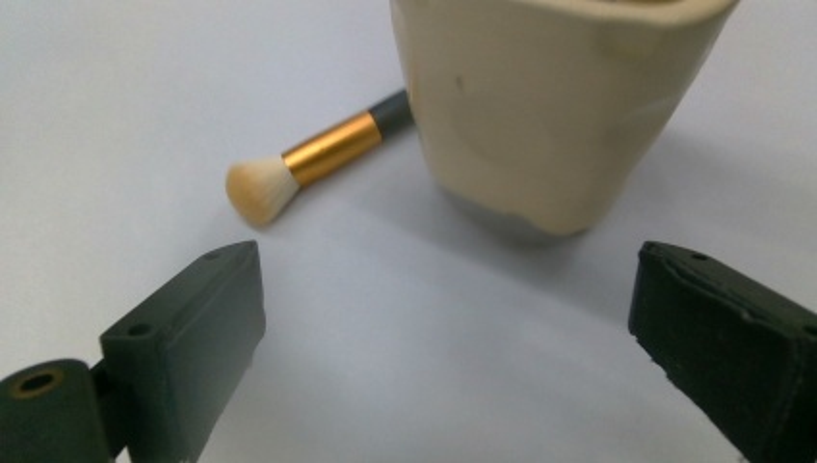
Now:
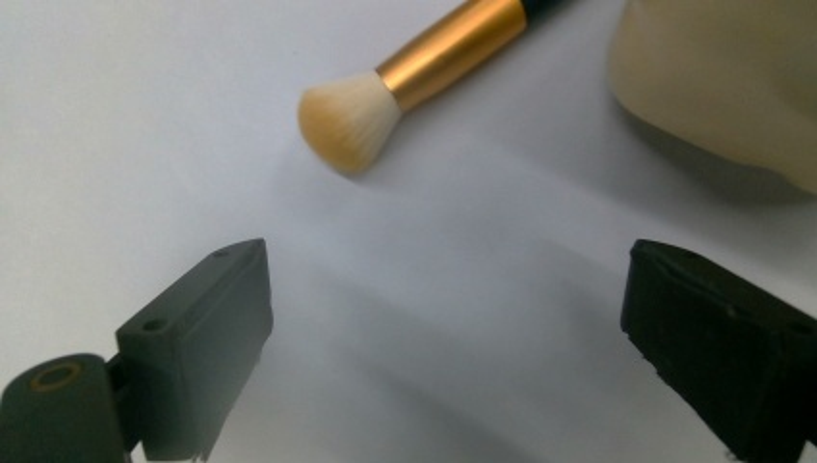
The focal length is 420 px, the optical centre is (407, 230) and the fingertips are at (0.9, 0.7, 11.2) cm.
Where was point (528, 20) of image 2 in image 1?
[382, 135]
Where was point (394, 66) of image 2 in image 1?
[293, 153]
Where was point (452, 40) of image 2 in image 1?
[332, 140]
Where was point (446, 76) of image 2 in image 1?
[328, 163]
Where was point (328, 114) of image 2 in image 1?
[244, 177]
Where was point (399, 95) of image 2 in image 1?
[294, 171]
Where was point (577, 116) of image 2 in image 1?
[415, 194]
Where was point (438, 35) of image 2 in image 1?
[323, 137]
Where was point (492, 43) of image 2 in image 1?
[358, 145]
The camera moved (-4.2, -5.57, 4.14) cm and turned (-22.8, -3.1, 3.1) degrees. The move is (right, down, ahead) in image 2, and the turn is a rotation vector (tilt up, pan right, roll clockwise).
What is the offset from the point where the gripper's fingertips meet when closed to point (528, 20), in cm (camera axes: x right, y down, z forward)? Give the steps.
Same point in image 1: (382, 135)
Lens distortion: small
Corrected for the turn = (382, 135) rotated by (22.8, 3.1, -3.1) degrees = (391, -68)
Parallax in x = 391 - 528 = -137 px
Pixels from centre = 391 - 407 = -16 px
Depth = (focal length × move right - pixels from centre × move ahead) / parallax = (420 × (-4.2) - (-16) × 4.14) / (-137) = (-1764 - (-66.24)) / (-137) = -1697.76 / (-137) = 12.4 cm
Right of the camera = (x - centre x) × depth / focal length = (528 - 407) × 12.4 / 420 = 3.6 cm
Down from the camera = (y - centre y) × depth / focal length = (20 - 230) × 12.4 / 420 = -6.2 cm
Offset = (right, down, depth) - fingertips = (3.6, -6.2, 12.4) - (0.9, 0.7, 11.2) = (2.7, -6.9, 1.2) cm
Between the fingers? no
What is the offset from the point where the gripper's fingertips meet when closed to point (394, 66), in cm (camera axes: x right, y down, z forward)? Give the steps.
Same point in image 1: (293, 153)
Lens distortion: small
Corrected for the turn = (293, 153) rotated by (22.8, 3.1, -3.1) degrees = (291, -34)
Parallax in x = 291 - 394 = -103 px
Pixels from centre = 291 - 407 = -116 px
Depth = (focal length × move right - pixels from centre × move ahead) / parallax = (420 × (-4.2) - (-116) × 4.14) / (-103) = (-1764 - (-480.24)) / (-103) = -1283.76 / (-103) = 12.5 cm
Right of the camera = (x - centre x) × depth / focal length = (394 - 407) × 12.5 / 420 = -0.4 cm
Down from the camera = (y - centre y) × depth / focal length = (66 - 230) × 12.5 / 420 = -4.9 cm
Offset = (right, down, depth) - fingertips = (-0.4, -4.9, 12.5) - (0.9, 0.7, 11.2) = (-1.3, -5.6, 1.3) cm
Between the fingers? no
